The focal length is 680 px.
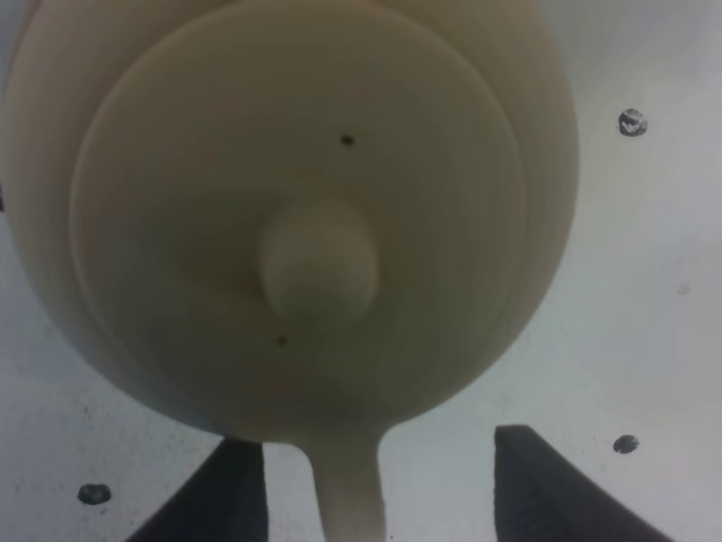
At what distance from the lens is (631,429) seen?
0.18 metres

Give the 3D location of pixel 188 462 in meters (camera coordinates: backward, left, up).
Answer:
(-0.167, 0.041, -0.047)

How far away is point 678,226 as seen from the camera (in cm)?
16.9

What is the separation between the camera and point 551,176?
0.16 m

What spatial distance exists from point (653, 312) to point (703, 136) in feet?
0.15

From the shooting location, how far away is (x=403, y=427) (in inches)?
6.84

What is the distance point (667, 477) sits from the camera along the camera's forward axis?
19.1cm

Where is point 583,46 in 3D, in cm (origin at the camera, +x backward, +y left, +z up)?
(-15.2, -4.9, 4.8)

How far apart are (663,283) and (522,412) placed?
4.8 centimetres

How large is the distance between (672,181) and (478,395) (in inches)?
2.75

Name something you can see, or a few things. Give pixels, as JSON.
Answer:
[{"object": "teapot", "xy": [317, 226]}, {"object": "loop handle", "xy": [346, 497]}]

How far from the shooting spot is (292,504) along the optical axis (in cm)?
17.5

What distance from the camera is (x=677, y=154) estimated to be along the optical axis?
0.16 m

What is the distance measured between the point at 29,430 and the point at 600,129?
0.484 ft

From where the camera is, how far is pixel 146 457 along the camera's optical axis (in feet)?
0.54
